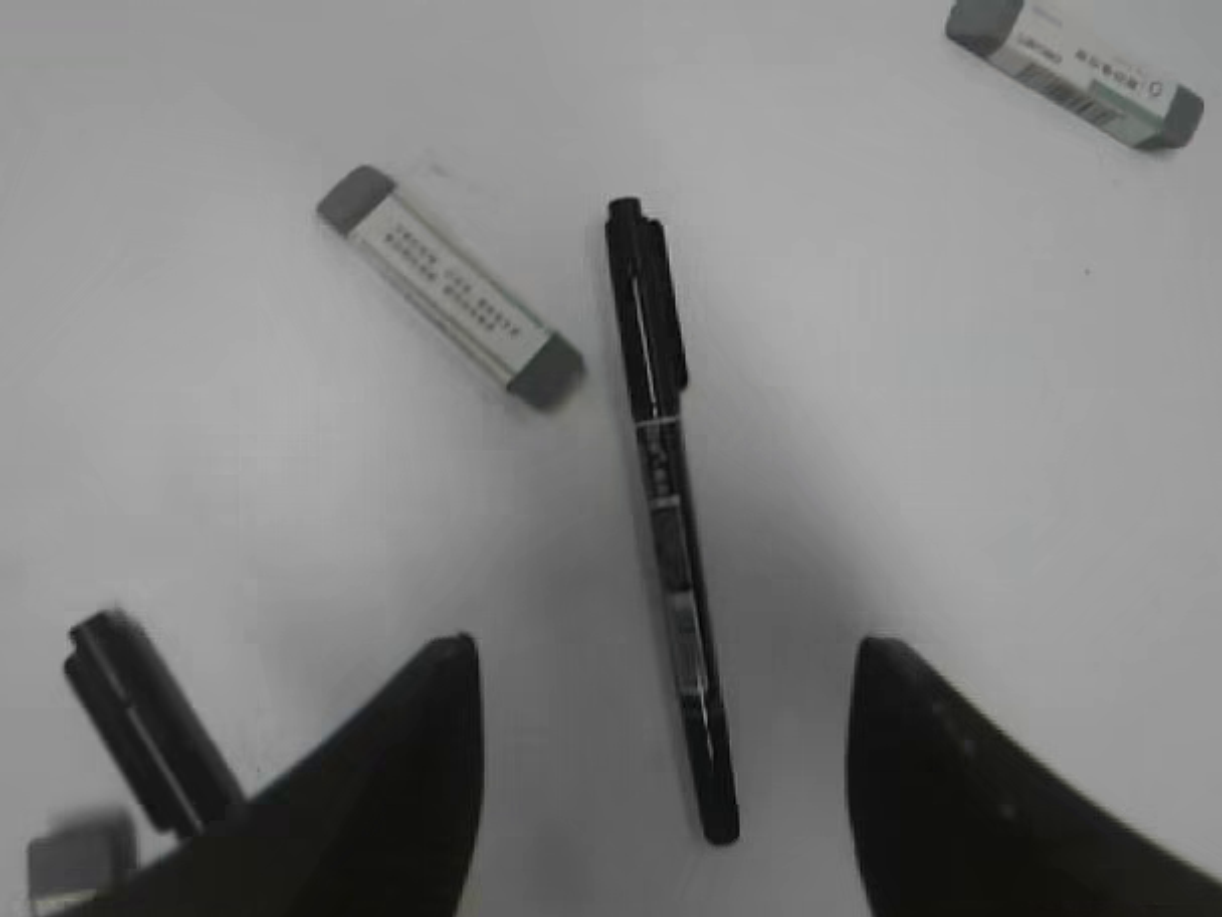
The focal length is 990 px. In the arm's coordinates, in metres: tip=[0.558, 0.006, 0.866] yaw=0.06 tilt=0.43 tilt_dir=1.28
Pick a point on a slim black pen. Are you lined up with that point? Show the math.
Slim black pen: pixel (670, 513)
Going straight down, the gripper lands at: (586, 626)
Error right in the image ≈ 0.016 m
Error up in the image ≈ 0.024 m
Image right, in the arm's axes = (cos(yaw), sin(yaw)) = (cos(0.06), sin(0.06)) = (0.998, 0.060)
Image up, in the arm's axes = (-sin(yaw), cos(yaw)) = (-0.060, 0.998)
Move = error right · image right + error up · image up = 0.016 · (0.998, 0.060) + 0.024 · (-0.060, 0.998) = (0.015, 0.025) m
Target = tip + move = (0.558, 0.006) + (0.015, 0.025) = (0.573, 0.031) m
Length of the move = √(0.015² + 0.025²) = 0.029 m
Lined up (within 0.02 m)? 0.029 ≥ 0.02, so no
